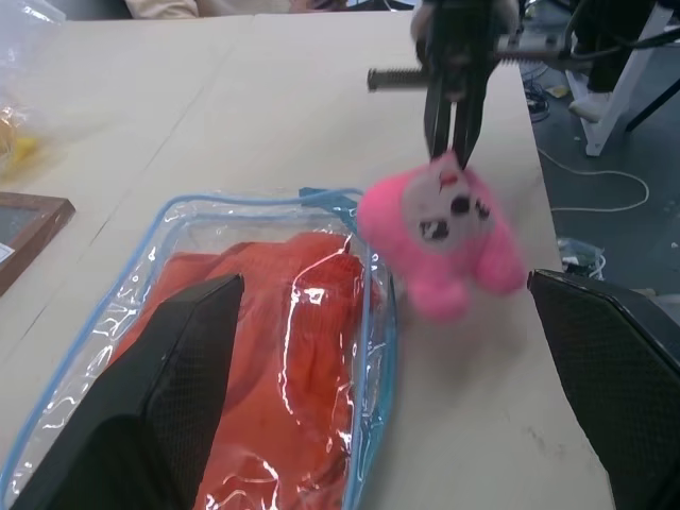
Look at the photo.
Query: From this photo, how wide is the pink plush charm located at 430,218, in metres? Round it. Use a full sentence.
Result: The breadth of the pink plush charm located at 430,218 is about 0.07 metres.
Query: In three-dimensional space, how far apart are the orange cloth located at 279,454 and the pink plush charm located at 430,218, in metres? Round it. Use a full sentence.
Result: Between the orange cloth located at 279,454 and the pink plush charm located at 430,218, the distance is 0.15 metres.
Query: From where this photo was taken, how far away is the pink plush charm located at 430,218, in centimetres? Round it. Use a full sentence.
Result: Seen from the camera, the pink plush charm located at 430,218 lies at a depth of 22 centimetres.
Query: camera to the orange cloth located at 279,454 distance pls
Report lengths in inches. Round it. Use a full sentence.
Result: The distance between the lens and the orange cloth located at 279,454 is 9 inches.
